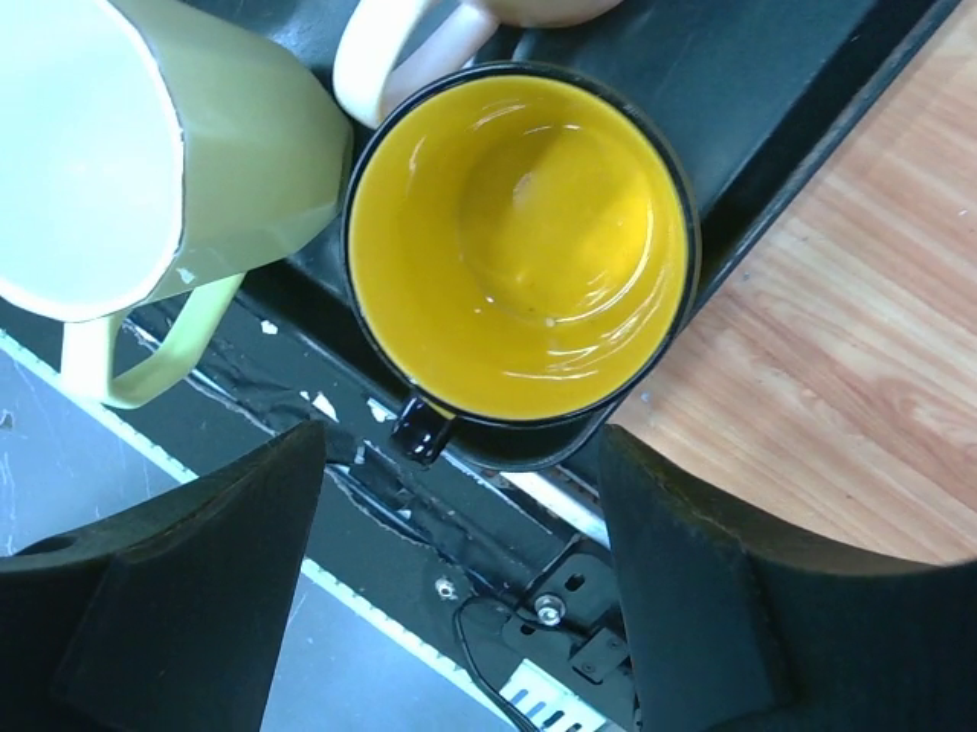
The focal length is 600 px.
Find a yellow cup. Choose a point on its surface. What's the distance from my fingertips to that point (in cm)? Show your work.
Where the fingertips would meet: at (458, 440), depth ~ 14.9 cm
Yellow cup: at (521, 229), depth ~ 21.1 cm
Forward = object depth - fingertip depth = 21.1 - 14.9 = 6.2 cm
Right of the fingertips ~ 2.0 cm
Down from the fingertips ~ -6.7 cm
Total distance = sqrt(forward**2 + right**2 + down**2) = sqrt(6.2**2 + 2.0**2 + (-6.7)**2) = 9.3 cm
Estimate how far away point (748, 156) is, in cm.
19.8
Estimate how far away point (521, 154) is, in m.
0.20
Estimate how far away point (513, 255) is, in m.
0.21
